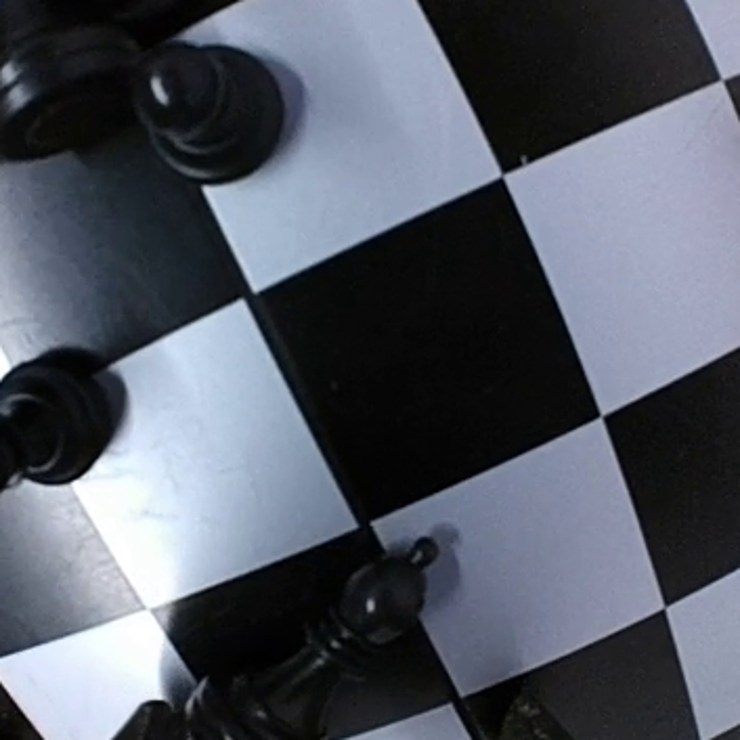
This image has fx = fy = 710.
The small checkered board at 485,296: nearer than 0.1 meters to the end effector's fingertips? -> Yes
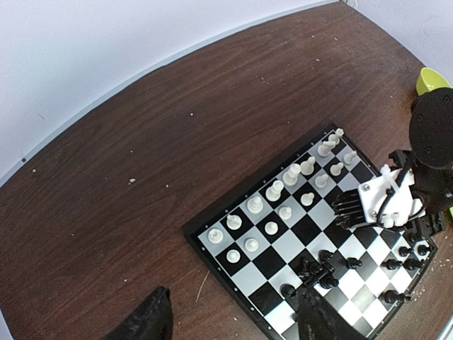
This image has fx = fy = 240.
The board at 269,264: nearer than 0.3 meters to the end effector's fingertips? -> Yes
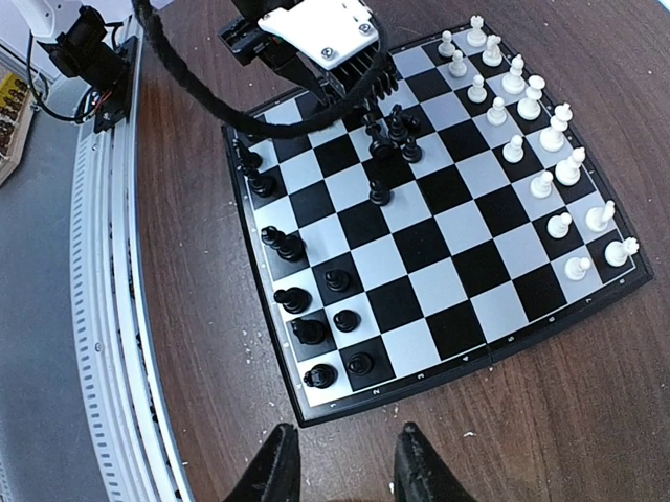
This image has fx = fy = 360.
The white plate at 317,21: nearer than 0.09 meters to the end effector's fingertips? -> No
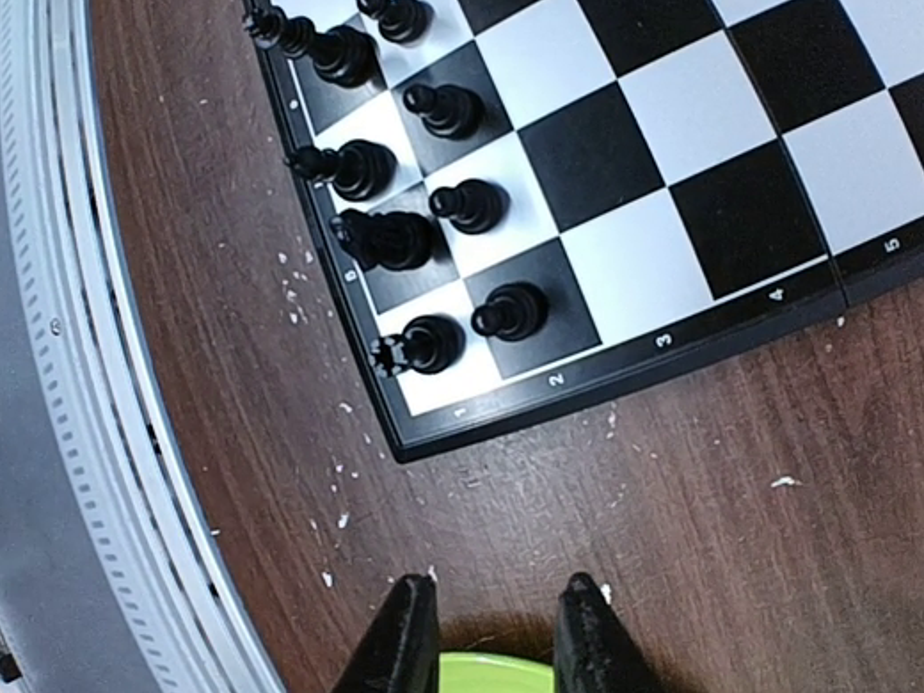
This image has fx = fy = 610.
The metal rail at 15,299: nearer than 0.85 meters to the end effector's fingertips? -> Yes
